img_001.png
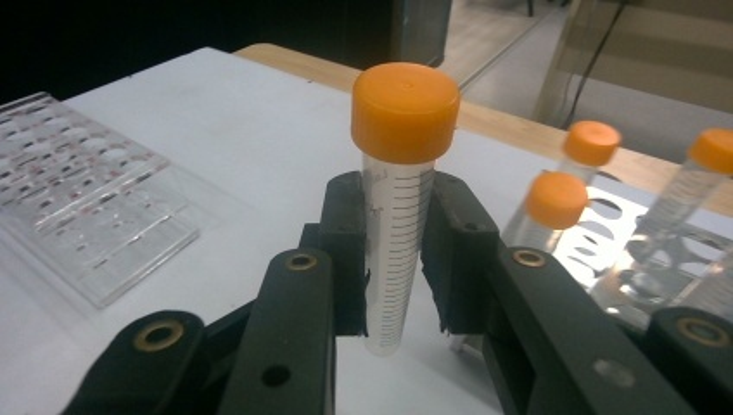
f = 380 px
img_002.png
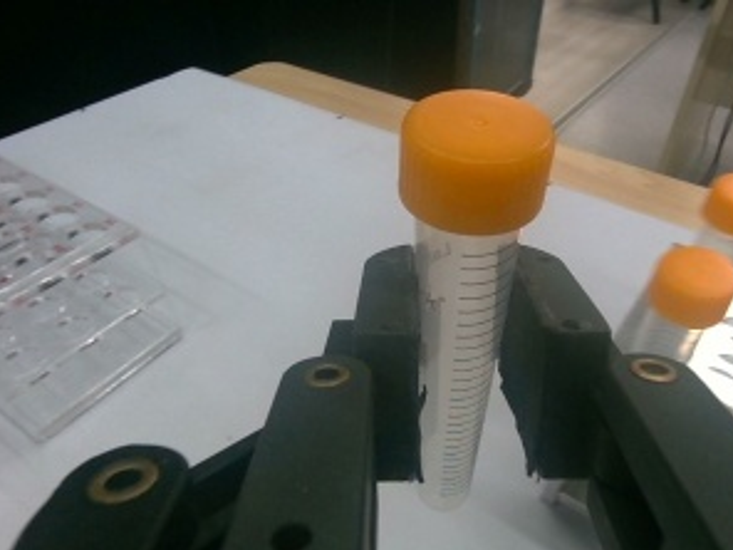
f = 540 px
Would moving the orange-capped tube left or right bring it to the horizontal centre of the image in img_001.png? left
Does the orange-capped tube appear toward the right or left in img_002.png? right
